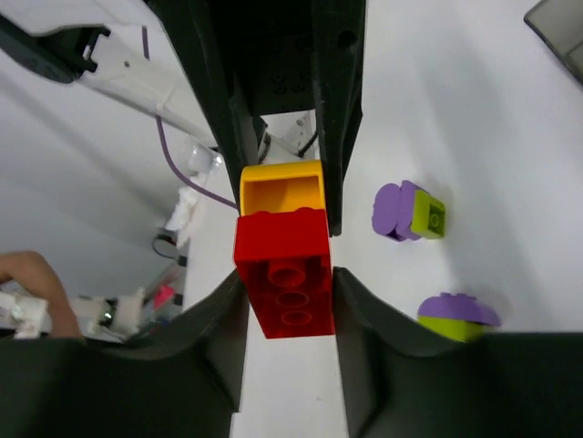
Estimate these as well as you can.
Input: Work out whether the surface at (x=98, y=135) or the surface at (x=496, y=158) is the more distant one.
1) the surface at (x=98, y=135)
2) the surface at (x=496, y=158)
Output: 1)
Input: Estimate how far from the lens the surface at (x=378, y=90) is.
1) 25.2cm
2) 5.5cm
3) 54.1cm
4) 11.8cm
Output: 3)
Input: I want to know how far the surface at (x=402, y=253) is from the camera.
1) 75.9cm
2) 41.5cm
3) 22.7cm
Output: 2)
Input: Range to the surface at (x=535, y=233)?
1) 19.9cm
2) 30.8cm
Output: 2)
